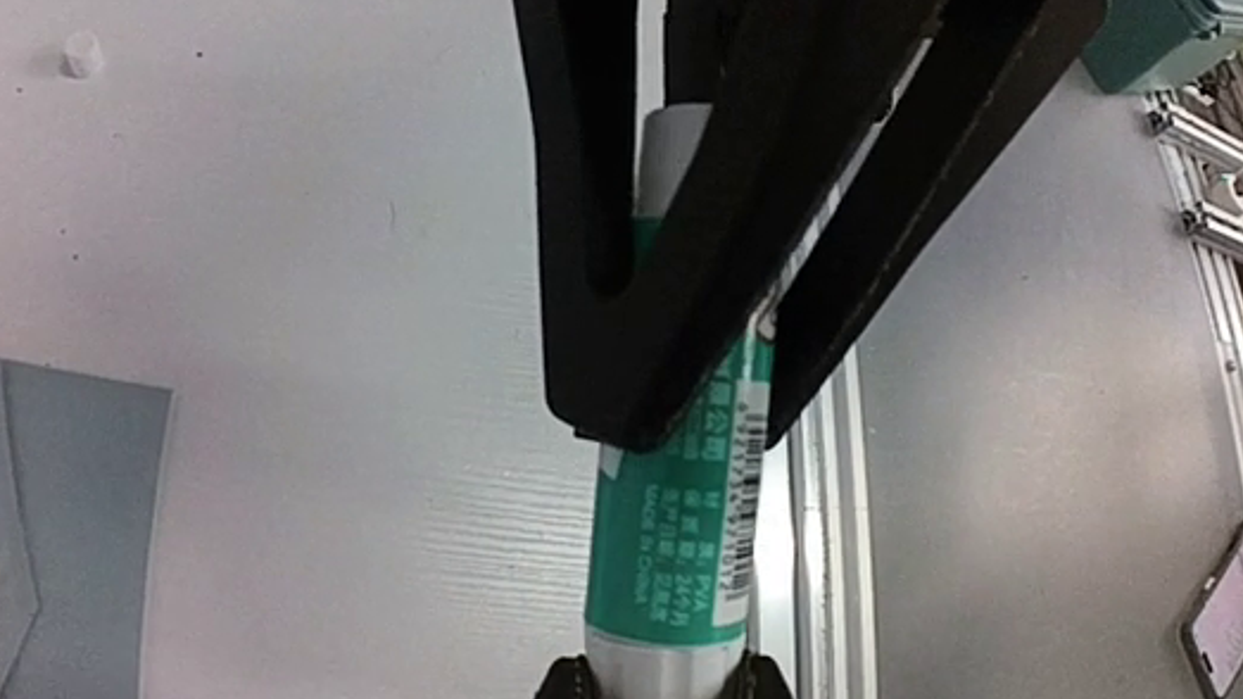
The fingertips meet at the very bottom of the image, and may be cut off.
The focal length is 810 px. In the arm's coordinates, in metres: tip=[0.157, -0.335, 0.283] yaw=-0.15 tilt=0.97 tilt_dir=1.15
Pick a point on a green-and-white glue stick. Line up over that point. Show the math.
Green-and-white glue stick: at (678, 552)
Spot straight below the gripper: (664, 694)
Offset right in the image ≈ -0.006 m
Offset up in the image ≈ 0.016 m
Image right, in the arm's axes = (cos(yaw), sin(yaw)) = (cos(-0.15), sin(-0.15)) = (0.989, -0.149)
Image up, in the arm's axes = (-sin(yaw), cos(yaw)) = (0.149, 0.989)
Move = offset right × image right + offset up × image up = -0.006 × (0.989, -0.149) + 0.016 × (0.149, 0.989) = (-0.004, 0.017) m
Target = tip + move = (0.157, -0.335) + (-0.004, 0.017) = (0.153, -0.318) m
Distance to move = √((-0.004)² + 0.017²) = 0.017 m
Lined up before the move (within 0.02 m)? 0.017 < 0.02, so yes
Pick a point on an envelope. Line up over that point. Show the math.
Envelope: at (46, 600)
Spot straight below the gripper: (664, 694)
Offset right in the image ≈ -0.185 m
Offset up in the image ≈ -0.001 m
Image right, in the arm's axes = (cos(yaw), sin(yaw)) = (cos(-0.15), sin(-0.15)) = (0.989, -0.149)
Image up, in the arm's axes = (-sin(yaw), cos(yaw)) = (0.149, 0.989)
Move = offset right × image right + offset up × image up = -0.185 × (0.989, -0.149) + (-0.001) × (0.149, 0.989) = (-0.183, 0.027) m
Target = tip + move = (0.157, -0.335) + (-0.183, 0.027) = (-0.026, -0.308) m
Distance to move = √((-0.183)² + 0.027²) = 0.185 m
Lined up before the move (within 0.02 m)? 0.185 ≥ 0.02, so no
